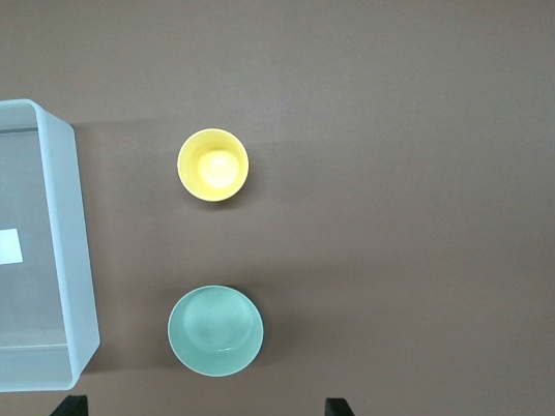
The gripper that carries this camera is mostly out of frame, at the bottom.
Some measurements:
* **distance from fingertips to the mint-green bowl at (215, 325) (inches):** 15.3
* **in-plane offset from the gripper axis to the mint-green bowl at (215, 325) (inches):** left 0.6, down 2.8
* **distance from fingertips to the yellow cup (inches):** 15.4
